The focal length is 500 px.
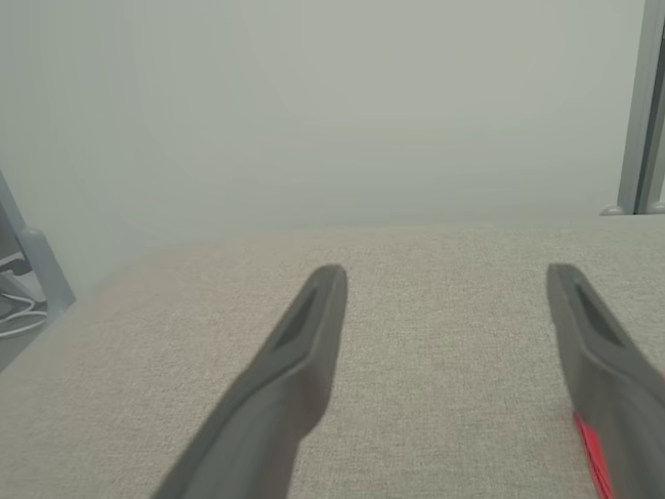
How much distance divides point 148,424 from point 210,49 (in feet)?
1.844

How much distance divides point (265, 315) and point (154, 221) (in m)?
0.565

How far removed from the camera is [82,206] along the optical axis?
2.976 ft

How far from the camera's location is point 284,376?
7.6 centimetres

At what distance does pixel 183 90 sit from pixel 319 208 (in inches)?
9.91

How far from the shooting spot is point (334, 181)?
2.611 feet

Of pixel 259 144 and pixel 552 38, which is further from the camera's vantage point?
pixel 259 144

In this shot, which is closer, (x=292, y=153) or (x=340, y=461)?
(x=340, y=461)

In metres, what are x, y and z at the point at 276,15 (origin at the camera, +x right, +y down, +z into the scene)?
(-0.072, -0.310, 0.693)

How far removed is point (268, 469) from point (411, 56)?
2.253 feet

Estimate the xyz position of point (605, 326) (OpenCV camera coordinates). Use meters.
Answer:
(0.047, 0.014, 0.079)

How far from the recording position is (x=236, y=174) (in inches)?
32.42

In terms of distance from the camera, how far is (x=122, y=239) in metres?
0.927

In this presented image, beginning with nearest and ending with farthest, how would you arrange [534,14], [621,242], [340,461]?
1. [340,461]
2. [621,242]
3. [534,14]

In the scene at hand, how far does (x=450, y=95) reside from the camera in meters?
0.693

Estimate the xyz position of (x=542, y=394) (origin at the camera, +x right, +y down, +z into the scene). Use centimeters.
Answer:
(11.8, 8.4, 26.7)

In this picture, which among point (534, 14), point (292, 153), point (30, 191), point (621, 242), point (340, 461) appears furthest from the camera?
point (30, 191)

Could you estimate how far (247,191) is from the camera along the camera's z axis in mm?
835

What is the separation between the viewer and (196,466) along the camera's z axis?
0.214ft

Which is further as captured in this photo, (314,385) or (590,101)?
(590,101)

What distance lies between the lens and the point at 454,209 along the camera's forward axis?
30.54 inches

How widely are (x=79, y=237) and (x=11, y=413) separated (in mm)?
627

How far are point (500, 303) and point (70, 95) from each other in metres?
0.723
